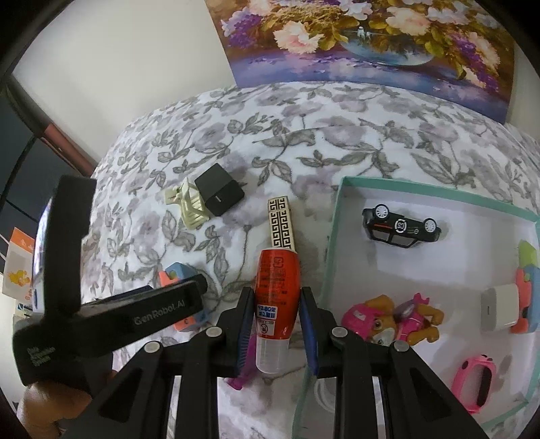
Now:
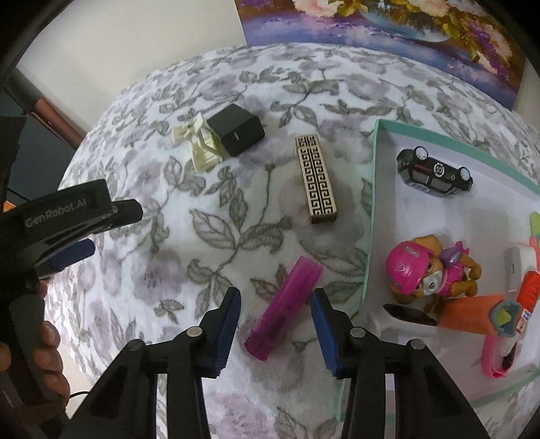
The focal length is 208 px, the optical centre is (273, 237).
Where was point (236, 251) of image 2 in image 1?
[219, 302]
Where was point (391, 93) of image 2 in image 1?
[368, 135]
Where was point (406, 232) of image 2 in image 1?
[366, 287]
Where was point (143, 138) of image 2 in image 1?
[144, 187]
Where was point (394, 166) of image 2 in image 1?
[360, 220]
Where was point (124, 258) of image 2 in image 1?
hidden
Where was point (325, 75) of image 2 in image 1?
[305, 122]
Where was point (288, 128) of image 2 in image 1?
[265, 187]
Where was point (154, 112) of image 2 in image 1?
[153, 159]
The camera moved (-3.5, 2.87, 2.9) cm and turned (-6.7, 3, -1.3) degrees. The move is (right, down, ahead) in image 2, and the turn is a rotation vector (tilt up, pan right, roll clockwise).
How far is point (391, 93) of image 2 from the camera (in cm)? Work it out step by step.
Match in image 1: (368, 135)
Lens distortion: too large to triangulate
Depth: about 18.3 cm
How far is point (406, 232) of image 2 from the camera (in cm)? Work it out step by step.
Match in image 1: (366, 287)
Lens distortion: too large to triangulate
Depth: about 13.9 cm
